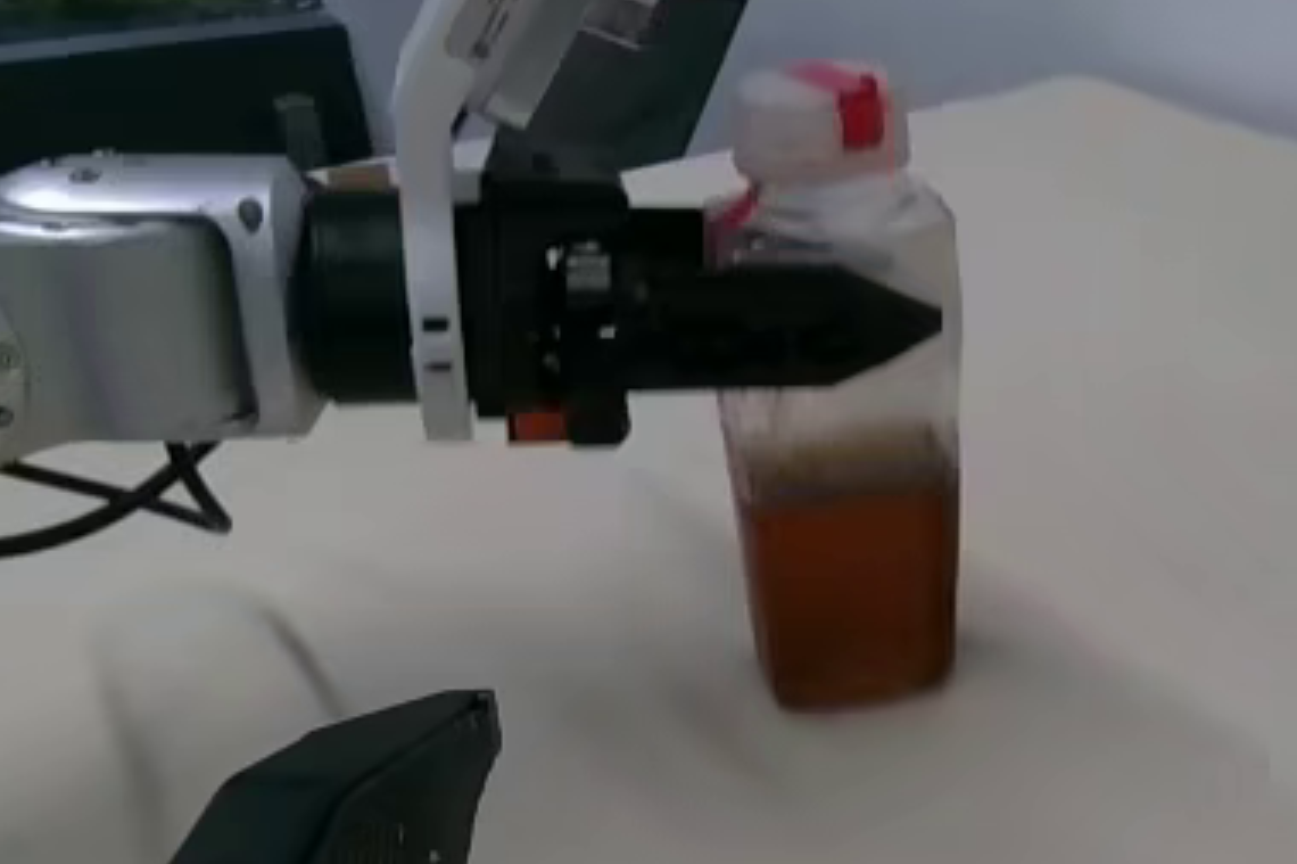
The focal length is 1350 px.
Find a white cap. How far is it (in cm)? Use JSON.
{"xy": [820, 124], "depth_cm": 31.2}
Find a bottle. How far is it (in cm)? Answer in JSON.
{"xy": [844, 469], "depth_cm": 33.7}
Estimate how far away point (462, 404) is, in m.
0.310
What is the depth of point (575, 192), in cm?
30.6
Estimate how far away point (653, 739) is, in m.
0.362
